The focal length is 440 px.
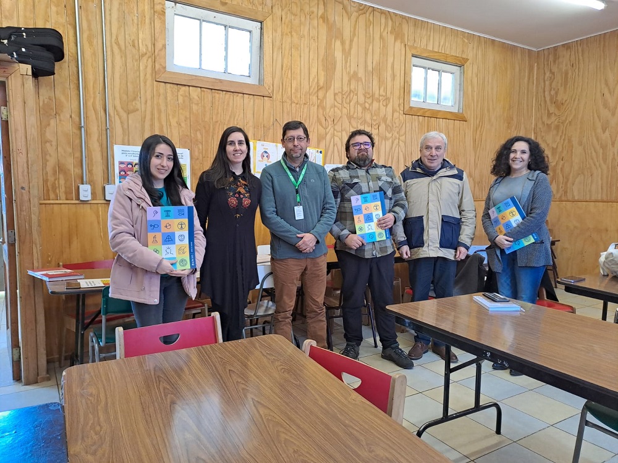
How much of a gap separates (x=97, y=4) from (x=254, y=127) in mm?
1545

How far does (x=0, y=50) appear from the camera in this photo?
107 inches

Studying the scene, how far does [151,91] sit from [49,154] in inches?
36.7

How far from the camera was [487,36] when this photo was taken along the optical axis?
571cm

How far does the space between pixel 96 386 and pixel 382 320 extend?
232 centimetres

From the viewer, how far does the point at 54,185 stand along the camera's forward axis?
10.9 feet

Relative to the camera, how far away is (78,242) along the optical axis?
11.2 ft

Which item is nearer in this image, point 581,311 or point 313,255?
point 313,255

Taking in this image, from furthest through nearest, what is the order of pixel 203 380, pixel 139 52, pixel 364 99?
pixel 364 99
pixel 139 52
pixel 203 380

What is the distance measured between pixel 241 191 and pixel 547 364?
181 cm

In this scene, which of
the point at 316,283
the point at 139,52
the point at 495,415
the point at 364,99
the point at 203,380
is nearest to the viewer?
the point at 203,380

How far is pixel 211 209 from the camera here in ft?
8.51

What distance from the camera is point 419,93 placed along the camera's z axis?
535cm

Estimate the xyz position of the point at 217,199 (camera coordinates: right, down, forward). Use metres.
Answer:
(-0.53, -0.19, 2.56)

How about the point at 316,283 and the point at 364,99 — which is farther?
the point at 364,99

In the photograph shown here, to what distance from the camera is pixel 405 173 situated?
11.2ft

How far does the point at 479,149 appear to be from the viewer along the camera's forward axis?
578 centimetres

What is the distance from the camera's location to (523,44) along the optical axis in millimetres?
6070

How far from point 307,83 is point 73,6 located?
6.81ft

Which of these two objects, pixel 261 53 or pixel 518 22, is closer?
pixel 261 53

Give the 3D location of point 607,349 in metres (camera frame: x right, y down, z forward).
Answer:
(1.03, 0.41, 1.53)

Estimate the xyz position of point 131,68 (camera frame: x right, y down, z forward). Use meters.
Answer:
(-1.43, -1.31, 3.55)

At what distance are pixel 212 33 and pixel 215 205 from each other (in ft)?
7.32
